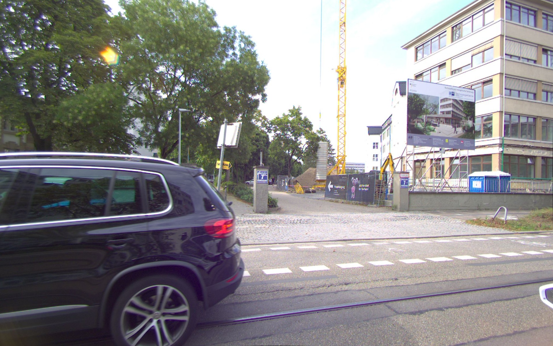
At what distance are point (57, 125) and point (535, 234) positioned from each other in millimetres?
23185

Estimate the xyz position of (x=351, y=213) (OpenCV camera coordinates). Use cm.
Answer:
(319, 163, 1246)

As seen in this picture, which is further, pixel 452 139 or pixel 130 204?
pixel 452 139

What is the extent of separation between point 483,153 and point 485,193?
18.3 metres

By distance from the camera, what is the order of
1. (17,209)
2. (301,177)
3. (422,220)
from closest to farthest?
(17,209)
(422,220)
(301,177)

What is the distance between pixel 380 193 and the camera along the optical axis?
684 inches

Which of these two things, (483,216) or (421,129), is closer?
(483,216)

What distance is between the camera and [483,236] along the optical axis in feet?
28.0

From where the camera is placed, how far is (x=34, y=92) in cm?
1590

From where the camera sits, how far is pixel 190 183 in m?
2.87

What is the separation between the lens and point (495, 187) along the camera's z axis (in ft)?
60.5

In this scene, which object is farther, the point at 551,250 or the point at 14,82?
the point at 14,82

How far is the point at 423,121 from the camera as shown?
1589 cm

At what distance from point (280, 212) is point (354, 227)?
3.47m

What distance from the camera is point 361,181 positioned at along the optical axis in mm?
18023

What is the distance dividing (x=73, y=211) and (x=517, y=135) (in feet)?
152

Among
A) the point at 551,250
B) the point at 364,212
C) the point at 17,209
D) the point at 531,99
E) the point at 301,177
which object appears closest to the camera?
the point at 17,209

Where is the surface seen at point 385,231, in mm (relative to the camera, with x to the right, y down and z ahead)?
(3454, 1749, 9190)

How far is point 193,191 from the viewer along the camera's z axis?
2.78 metres

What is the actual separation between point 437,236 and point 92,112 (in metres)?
17.0

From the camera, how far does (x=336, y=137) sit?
3960cm

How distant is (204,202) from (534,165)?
40.8m

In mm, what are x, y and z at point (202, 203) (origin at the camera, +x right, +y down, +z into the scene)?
(-738, 261, 2763)
